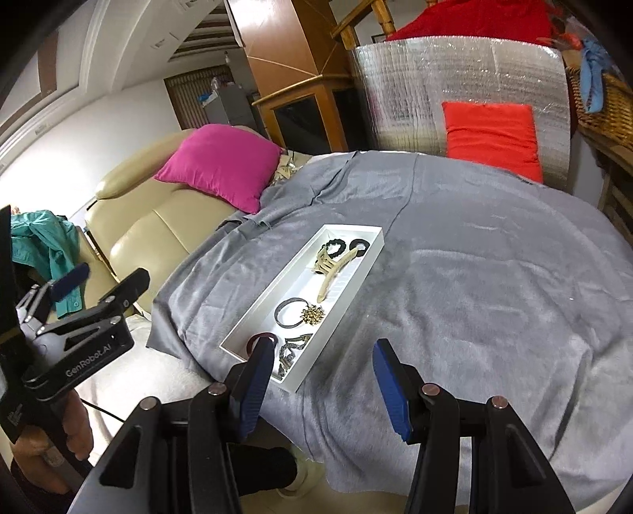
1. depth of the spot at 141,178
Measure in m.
It's 0.677 m away.
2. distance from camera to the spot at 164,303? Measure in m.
Its depth is about 0.609 m.
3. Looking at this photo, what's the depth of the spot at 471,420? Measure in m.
Approximately 0.063 m.
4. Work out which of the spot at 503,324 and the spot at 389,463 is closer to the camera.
the spot at 389,463
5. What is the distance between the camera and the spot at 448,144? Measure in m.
The depth is 0.766 m.
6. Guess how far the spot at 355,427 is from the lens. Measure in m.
It's 0.260 m away.
